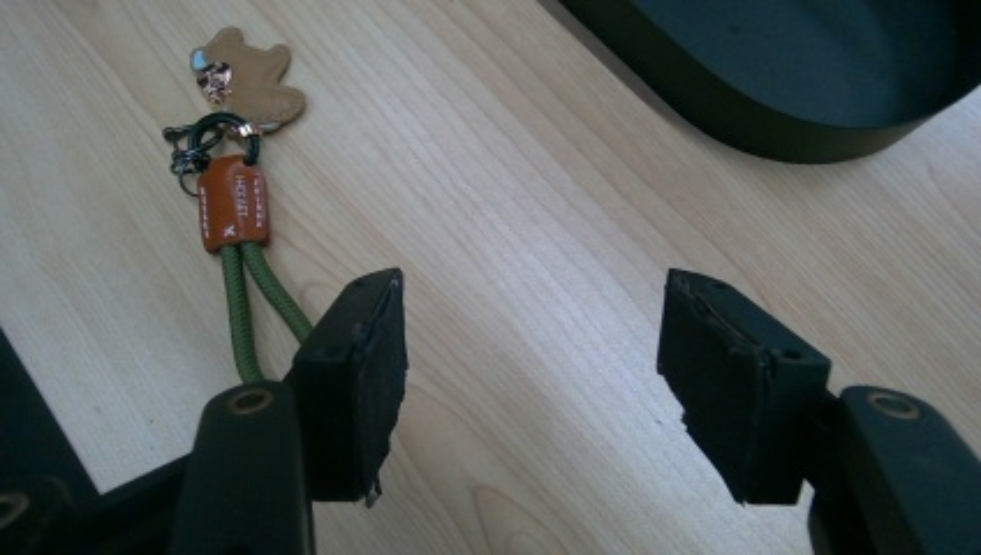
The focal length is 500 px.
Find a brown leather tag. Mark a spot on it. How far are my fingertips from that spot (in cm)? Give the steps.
Where the fingertips would meet: at (529, 306), depth ~ 11.2 cm
Brown leather tag: at (232, 202), depth ~ 19.1 cm
Forward = object depth - fingertip depth = 19.1 - 11.2 = 7.9 cm
Right of the fingertips ~ -10.7 cm
Down from the fingertips ~ -3.5 cm
Straight-line distance = sqrt(forward**2 + right**2 + down**2) = sqrt(7.9**2 + (-10.7)**2 + (-3.5)**2) = 13.8 cm
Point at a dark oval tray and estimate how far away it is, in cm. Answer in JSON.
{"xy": [806, 79], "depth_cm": 22.2}
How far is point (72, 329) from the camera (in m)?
0.191
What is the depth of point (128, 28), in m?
0.225
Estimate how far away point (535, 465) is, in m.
0.181
